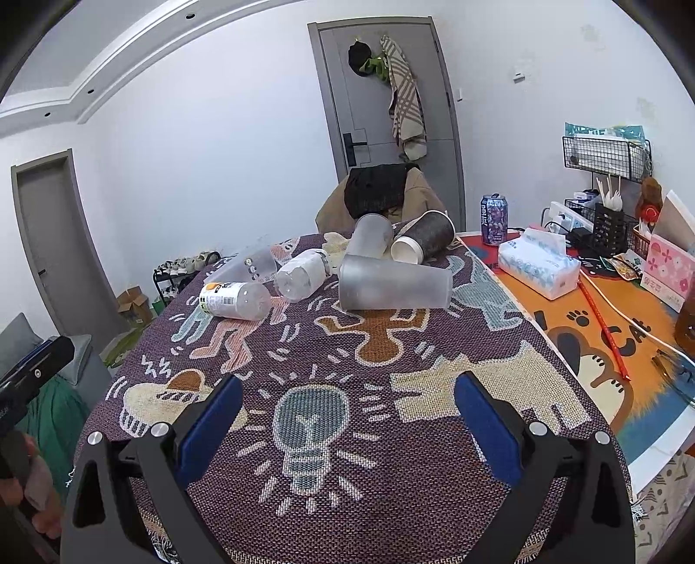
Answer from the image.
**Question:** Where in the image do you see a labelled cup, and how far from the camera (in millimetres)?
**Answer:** x=234, y=299, 397 millimetres

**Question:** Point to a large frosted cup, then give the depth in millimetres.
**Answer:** x=393, y=285, 358 millimetres

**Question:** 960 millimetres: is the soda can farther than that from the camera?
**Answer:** no

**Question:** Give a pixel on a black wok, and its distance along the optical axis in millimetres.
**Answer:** I can't tell, because I don't see any black wok.

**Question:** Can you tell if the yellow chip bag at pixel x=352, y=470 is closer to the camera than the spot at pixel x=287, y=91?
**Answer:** I'd need a view that shows the yellow chip bag, and this one doesn't.

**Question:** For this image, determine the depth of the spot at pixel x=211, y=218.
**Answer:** 1827 millimetres

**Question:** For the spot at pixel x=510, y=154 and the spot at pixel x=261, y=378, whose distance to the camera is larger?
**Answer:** the spot at pixel x=510, y=154

